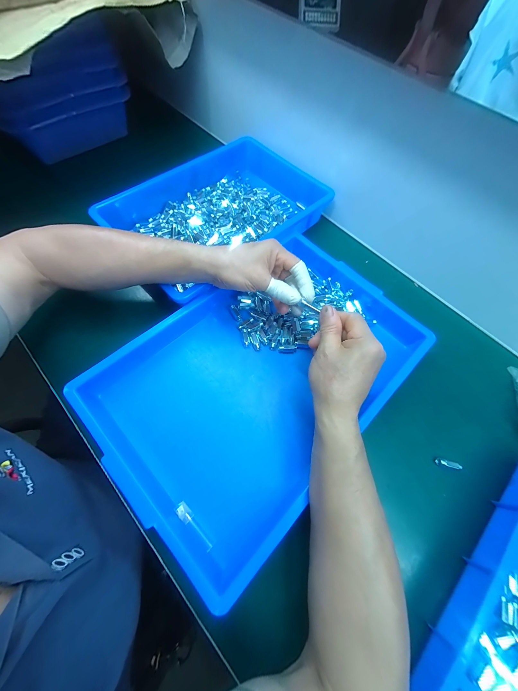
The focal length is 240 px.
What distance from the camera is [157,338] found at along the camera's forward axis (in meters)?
0.329

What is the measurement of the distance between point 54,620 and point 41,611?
0.011m

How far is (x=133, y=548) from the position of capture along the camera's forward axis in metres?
0.312

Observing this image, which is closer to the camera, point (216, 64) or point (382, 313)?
point (382, 313)

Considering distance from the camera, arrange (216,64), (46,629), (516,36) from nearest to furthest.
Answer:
(46,629) < (216,64) < (516,36)

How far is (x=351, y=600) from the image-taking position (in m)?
0.196

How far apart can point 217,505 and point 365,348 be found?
24.1cm

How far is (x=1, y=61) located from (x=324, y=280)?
1.640 ft

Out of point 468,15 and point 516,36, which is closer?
point 468,15

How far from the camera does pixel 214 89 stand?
1.749 ft

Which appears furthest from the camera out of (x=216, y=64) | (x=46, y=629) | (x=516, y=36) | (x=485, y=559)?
(x=516, y=36)

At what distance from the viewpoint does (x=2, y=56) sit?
28.3cm

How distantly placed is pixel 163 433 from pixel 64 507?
11.8 cm

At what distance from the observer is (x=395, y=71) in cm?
32.6

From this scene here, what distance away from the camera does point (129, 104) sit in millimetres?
540

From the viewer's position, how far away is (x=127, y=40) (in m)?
0.428

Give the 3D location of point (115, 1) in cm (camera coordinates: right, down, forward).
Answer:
(-20.2, -48.5, 33.5)

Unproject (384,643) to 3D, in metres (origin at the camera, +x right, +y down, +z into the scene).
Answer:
(0.096, 0.228, 0.182)

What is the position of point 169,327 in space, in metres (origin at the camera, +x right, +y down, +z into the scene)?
(-0.126, -0.025, 0.335)

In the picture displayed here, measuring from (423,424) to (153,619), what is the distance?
0.472 meters

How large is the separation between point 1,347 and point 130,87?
60.9 cm

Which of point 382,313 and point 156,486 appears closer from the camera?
point 156,486

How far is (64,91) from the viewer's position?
43.2cm
